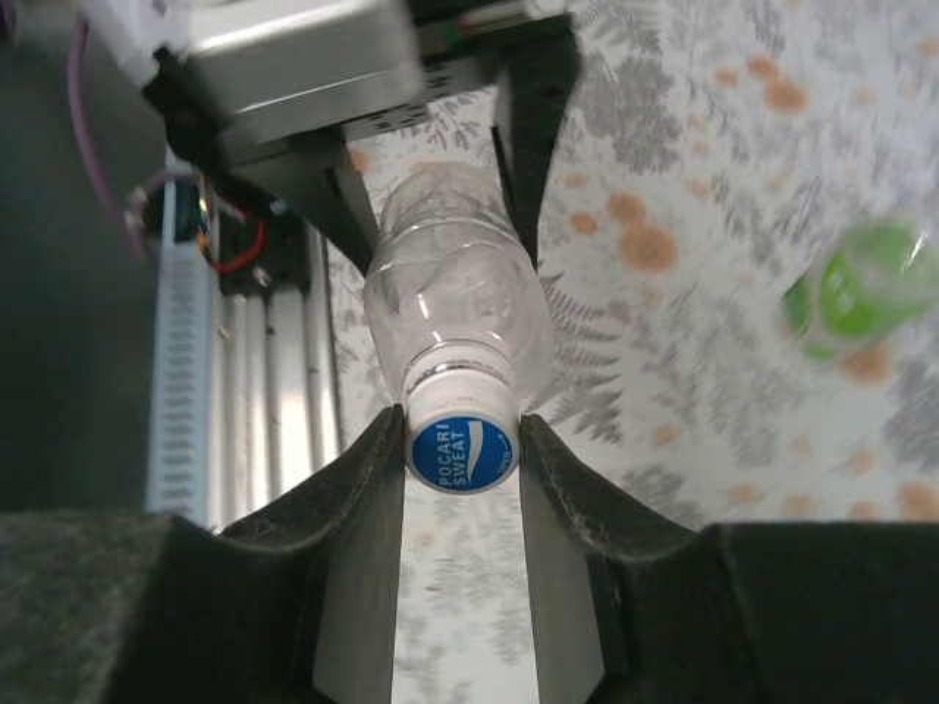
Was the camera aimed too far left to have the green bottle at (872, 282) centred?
Yes
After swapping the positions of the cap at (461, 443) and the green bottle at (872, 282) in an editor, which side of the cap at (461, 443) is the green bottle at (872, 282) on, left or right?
Left
